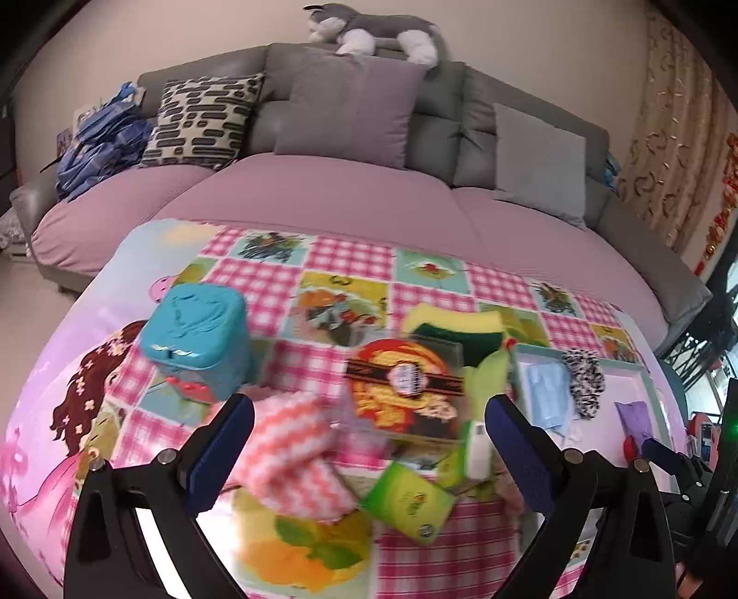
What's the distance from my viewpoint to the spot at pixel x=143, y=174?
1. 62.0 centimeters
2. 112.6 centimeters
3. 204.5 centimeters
1
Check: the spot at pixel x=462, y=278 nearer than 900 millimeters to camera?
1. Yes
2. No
1
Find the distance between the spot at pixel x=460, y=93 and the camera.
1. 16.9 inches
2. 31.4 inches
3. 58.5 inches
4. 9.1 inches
2
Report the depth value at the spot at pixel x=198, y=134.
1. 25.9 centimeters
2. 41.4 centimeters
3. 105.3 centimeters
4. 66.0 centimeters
4
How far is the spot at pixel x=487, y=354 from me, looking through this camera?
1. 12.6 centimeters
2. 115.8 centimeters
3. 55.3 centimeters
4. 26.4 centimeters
4
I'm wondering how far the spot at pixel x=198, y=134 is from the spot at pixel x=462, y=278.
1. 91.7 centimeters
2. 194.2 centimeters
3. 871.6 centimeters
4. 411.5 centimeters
1
